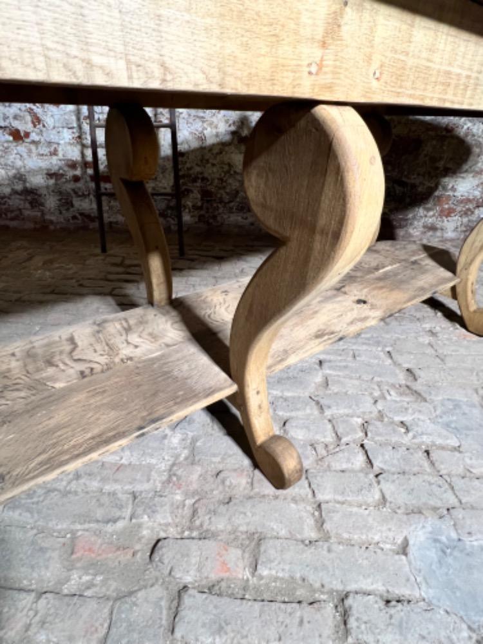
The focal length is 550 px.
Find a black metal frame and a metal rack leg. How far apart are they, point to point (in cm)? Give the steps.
Black metal frame: pixel (154, 194), depth ≈ 218.9 cm
Metal rack leg: pixel (97, 179), depth ≈ 216.2 cm
Gap in the image plane ≈ 22.6 cm
Depth gap = 218.9 - 216.2 = 2.7 cm
Straight-line distance = √(gap in the image plane² + depth gap²) = √(22.6² + 2.7²) = 22.8 cm
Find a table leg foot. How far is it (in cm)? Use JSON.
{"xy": [312, 252], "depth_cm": 89.7}
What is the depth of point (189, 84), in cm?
76.0
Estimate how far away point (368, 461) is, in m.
1.16
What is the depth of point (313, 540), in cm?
102.7
